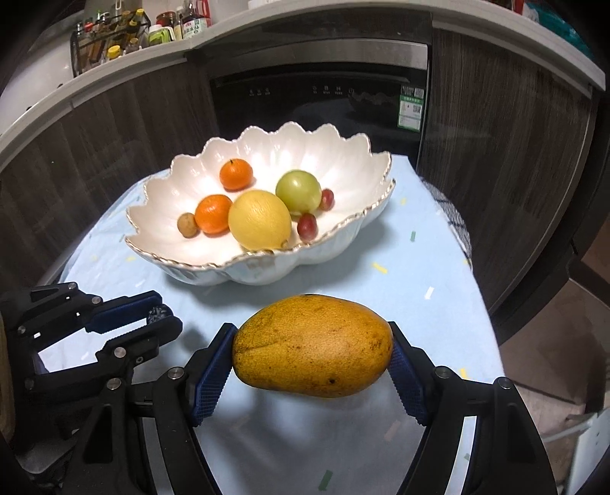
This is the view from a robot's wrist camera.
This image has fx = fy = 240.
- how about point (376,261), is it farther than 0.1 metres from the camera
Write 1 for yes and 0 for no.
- 1
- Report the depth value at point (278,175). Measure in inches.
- approx. 12.5 inches
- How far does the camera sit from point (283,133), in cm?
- approx. 31.5 centimetres
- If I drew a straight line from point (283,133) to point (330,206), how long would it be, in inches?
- approx. 6.2 inches
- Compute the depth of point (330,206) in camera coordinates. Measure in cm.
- approx. 25.7 centimetres
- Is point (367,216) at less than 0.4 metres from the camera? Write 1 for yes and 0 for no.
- 1
